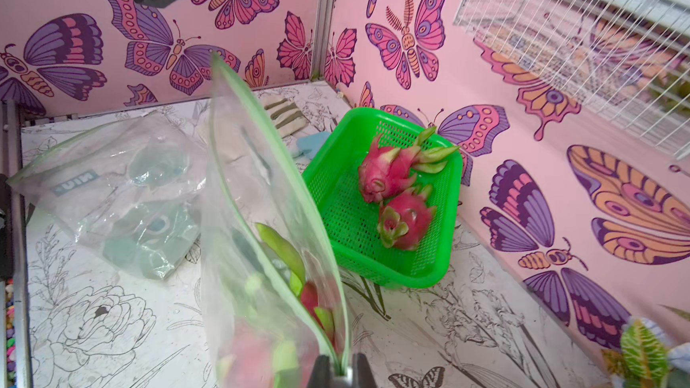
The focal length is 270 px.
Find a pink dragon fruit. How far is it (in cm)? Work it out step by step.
Pixel: (406, 216)
Opposite edges: (402, 249), (410, 187)
Size in pixels = √((410 − 402)² + (249 − 187)²) = 63 px
Actual size ≈ 10.9 cm
Distance from the camera = focal length × actual size / size in pixels = 270 × 10.9 / 63 = 46.7 cm
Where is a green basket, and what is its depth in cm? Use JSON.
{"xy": [350, 216], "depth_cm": 54.6}
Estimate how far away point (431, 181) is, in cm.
60.1
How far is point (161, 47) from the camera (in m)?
0.635
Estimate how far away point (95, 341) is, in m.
0.350
